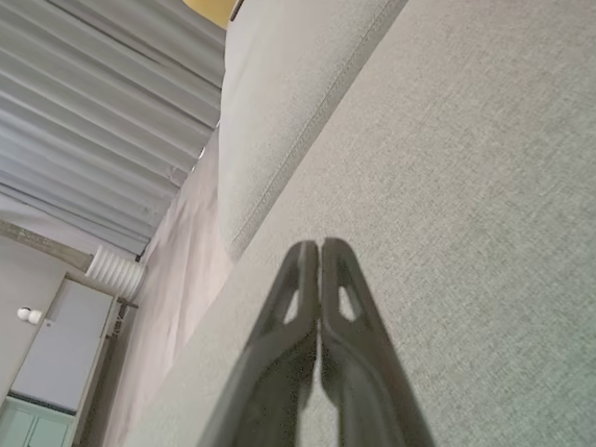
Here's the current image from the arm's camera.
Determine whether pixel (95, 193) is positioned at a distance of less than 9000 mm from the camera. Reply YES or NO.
YES
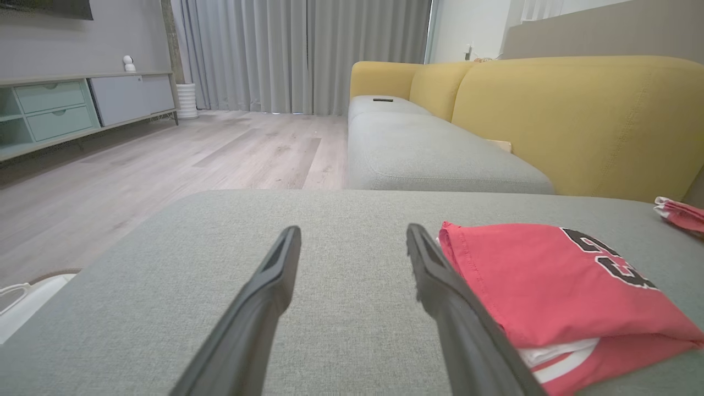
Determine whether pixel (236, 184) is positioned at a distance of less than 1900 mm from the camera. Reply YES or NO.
YES
